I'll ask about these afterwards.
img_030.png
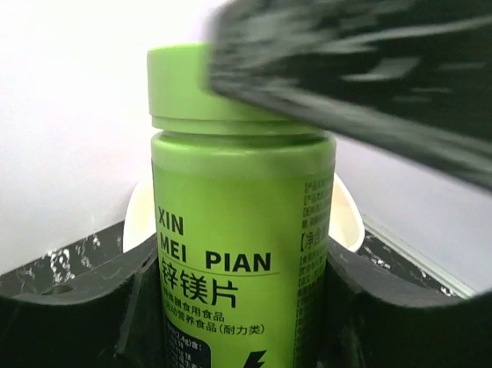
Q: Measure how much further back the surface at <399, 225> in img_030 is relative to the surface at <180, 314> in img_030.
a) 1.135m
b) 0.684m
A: b
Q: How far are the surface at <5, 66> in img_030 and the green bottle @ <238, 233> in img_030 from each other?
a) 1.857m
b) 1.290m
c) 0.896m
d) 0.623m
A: d
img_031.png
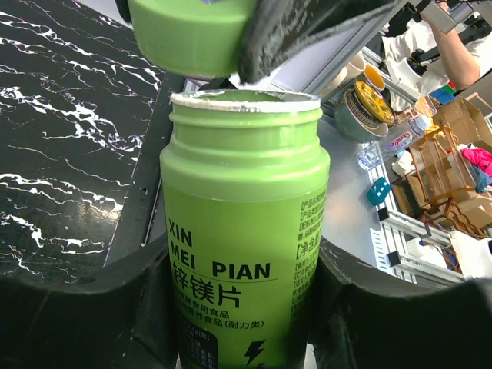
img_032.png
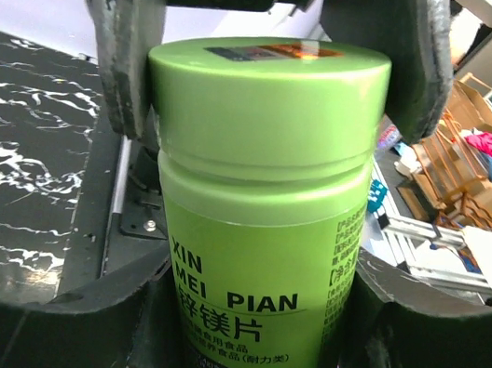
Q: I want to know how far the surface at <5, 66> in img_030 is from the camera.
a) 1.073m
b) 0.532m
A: b
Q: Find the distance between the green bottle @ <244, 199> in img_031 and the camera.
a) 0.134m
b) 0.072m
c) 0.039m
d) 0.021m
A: b
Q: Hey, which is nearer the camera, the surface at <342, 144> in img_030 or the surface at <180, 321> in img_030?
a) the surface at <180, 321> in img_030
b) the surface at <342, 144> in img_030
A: a
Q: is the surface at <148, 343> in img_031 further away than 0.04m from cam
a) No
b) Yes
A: b
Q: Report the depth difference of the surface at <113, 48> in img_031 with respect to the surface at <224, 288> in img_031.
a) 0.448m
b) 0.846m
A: a
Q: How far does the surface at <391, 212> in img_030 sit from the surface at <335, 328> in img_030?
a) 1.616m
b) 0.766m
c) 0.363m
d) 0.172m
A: b
